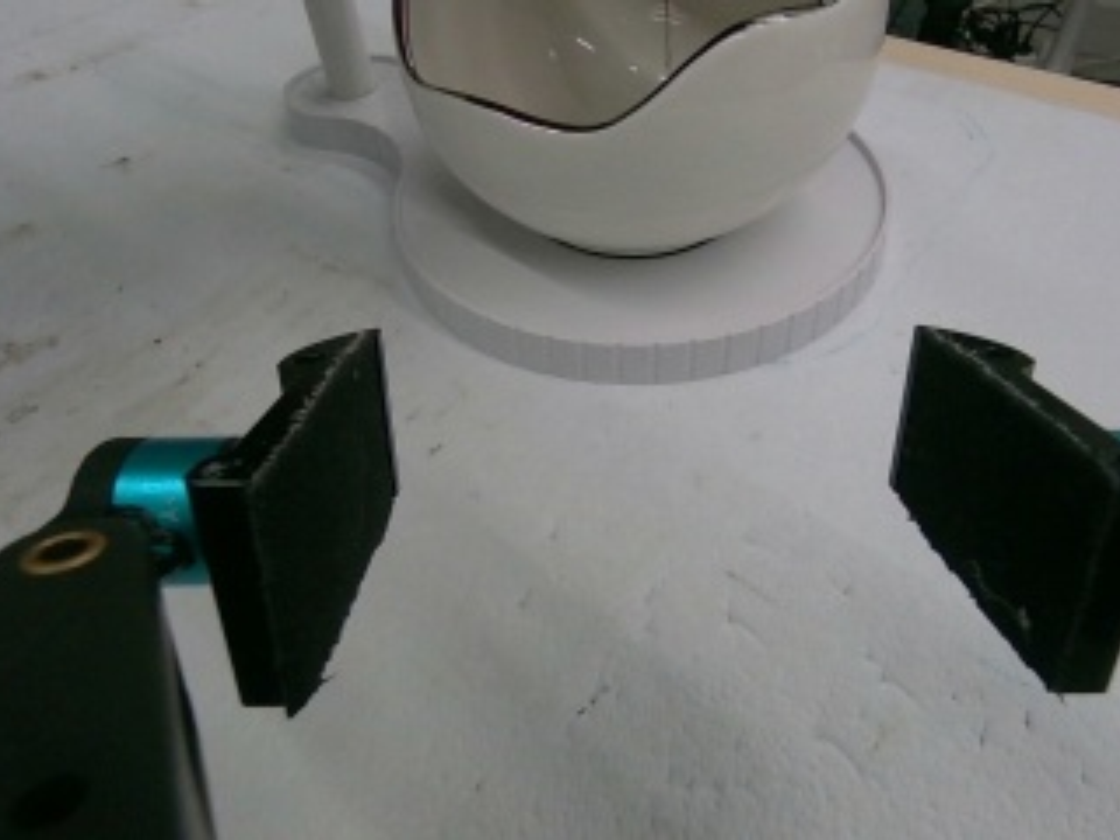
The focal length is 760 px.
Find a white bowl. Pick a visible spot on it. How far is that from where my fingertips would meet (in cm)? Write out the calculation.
Where the fingertips would meet: pixel (643, 477), depth ≈ 11.2 cm
White bowl: pixel (631, 117), depth ≈ 16.9 cm
Ahead = object depth - fingertip depth = 16.9 - 11.2 = 5.7 cm
Right of the fingertips ≈ 0.2 cm
Down from the fingertips ≈ -7.6 cm
Distance = √(ahead² + right² + down²) = √(5.7² + 0.2² + (-7.6)²) = 9.5 cm
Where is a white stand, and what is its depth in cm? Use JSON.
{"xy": [701, 313], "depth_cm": 21.4}
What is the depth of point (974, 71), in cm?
33.0
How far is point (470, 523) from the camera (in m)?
0.186
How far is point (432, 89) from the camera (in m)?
0.191
